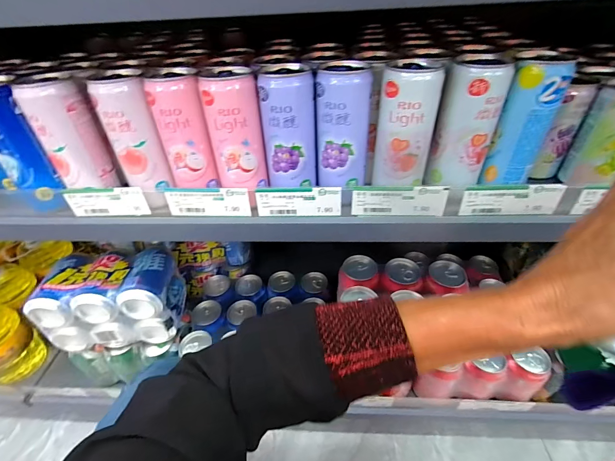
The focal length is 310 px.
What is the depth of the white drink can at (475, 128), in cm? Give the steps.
Edges: (487, 54), (443, 185)
Physical size ≈ 14.7 cm
Size in the image = √((487 - 443)² + (185 - 54)²) = 138 px
Distance = focal length · physical size / size in the image = 310 · 14.7 / 138 = 33.0 cm
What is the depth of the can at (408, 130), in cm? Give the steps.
Edges: (416, 58), (398, 186)
Physical size ≈ 13.7 cm
Size in the image = √((416 - 398)² + (186 - 58)²) = 129 px
Distance = focal length · physical size / size in the image = 310 · 13.7 / 129 = 32.9 cm
